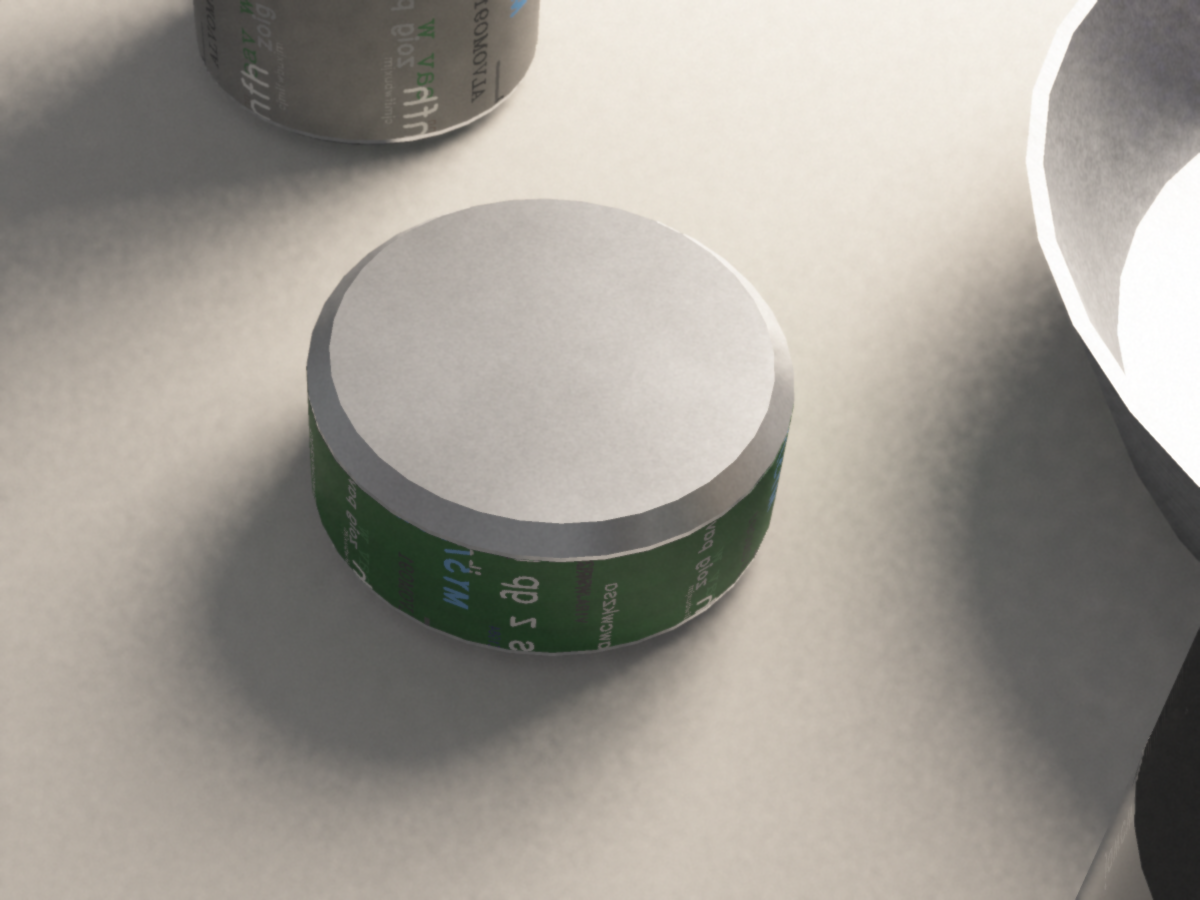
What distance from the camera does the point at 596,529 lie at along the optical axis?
36.3cm

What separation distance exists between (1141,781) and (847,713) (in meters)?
0.147

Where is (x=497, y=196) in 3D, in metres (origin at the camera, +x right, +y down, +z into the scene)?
(-0.021, -0.052, 0.463)

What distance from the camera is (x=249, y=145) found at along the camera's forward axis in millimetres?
468

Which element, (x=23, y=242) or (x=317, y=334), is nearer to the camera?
(x=317, y=334)

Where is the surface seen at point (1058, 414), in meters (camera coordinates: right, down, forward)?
(0.089, -0.007, 0.433)

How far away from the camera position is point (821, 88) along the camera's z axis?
0.493m

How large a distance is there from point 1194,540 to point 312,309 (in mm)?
172

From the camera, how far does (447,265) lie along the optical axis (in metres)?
0.399

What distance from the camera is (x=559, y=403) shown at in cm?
37.9

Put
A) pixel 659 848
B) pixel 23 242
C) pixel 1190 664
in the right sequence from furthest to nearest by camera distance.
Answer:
pixel 23 242 > pixel 659 848 > pixel 1190 664

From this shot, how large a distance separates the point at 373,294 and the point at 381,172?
0.258 feet

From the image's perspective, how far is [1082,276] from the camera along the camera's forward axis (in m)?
0.419

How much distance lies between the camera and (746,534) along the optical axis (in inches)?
15.20

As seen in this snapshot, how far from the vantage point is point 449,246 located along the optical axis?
1.320ft

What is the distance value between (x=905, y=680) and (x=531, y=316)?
0.298 feet

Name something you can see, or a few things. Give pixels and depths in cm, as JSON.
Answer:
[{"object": "can", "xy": [547, 425], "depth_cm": 37.6}]

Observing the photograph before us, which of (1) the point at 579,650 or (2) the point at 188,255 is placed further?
(2) the point at 188,255
